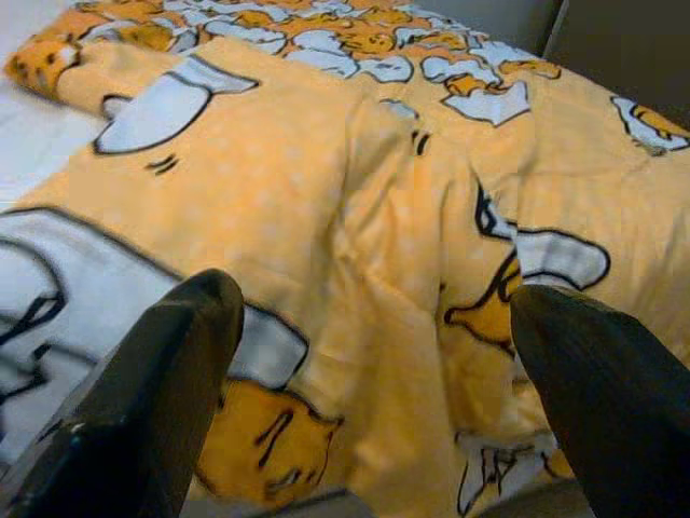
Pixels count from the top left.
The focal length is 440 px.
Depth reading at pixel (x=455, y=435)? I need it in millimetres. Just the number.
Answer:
420
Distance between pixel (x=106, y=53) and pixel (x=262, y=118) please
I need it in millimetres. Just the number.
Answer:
243
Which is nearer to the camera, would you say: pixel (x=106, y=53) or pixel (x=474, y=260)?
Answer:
pixel (x=474, y=260)
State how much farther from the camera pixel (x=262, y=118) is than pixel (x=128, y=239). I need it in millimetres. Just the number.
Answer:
67
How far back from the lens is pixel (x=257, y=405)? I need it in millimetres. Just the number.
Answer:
313
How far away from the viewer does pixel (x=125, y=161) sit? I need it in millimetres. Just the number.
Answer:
337
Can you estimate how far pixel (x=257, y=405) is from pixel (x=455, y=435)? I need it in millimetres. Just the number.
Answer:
210
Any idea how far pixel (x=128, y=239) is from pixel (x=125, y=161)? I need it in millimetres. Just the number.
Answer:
82
